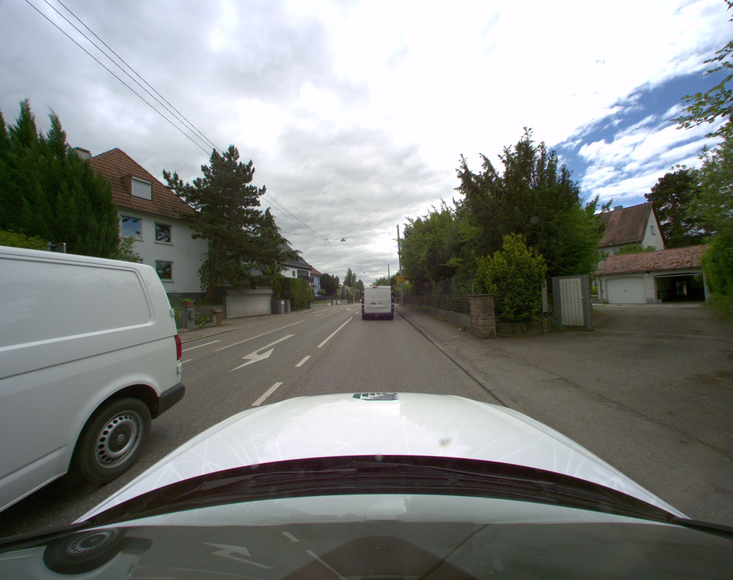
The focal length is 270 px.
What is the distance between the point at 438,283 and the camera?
543 inches

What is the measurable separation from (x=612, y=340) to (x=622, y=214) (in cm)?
4264

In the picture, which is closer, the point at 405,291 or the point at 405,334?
the point at 405,334

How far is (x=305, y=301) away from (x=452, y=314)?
25376 mm

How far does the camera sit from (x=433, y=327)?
35.2ft

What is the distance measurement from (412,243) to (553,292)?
12218 millimetres

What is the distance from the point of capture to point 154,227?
765 inches

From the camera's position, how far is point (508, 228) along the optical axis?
11206mm

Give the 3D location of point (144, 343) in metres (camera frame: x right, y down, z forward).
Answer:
(-2.23, 0.53, 2.70)

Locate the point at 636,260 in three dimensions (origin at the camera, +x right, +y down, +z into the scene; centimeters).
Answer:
(2276, -234, 2353)

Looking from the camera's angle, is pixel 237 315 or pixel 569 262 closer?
pixel 569 262

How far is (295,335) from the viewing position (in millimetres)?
10423

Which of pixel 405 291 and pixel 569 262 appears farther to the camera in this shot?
pixel 405 291

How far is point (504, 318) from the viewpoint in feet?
27.4

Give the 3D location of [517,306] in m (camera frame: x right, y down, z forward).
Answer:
(4.38, 0.54, 8.20)

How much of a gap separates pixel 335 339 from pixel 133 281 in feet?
22.1

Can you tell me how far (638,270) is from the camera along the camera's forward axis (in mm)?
21968

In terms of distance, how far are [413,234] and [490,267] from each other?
1201cm

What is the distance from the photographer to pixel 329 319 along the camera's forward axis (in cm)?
1710

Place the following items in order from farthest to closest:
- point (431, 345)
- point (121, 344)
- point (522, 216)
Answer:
point (522, 216) > point (431, 345) > point (121, 344)

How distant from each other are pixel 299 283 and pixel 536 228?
26.5 metres

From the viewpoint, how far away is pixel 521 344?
23.0 ft

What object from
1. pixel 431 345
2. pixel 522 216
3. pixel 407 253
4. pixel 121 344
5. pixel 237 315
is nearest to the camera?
pixel 121 344
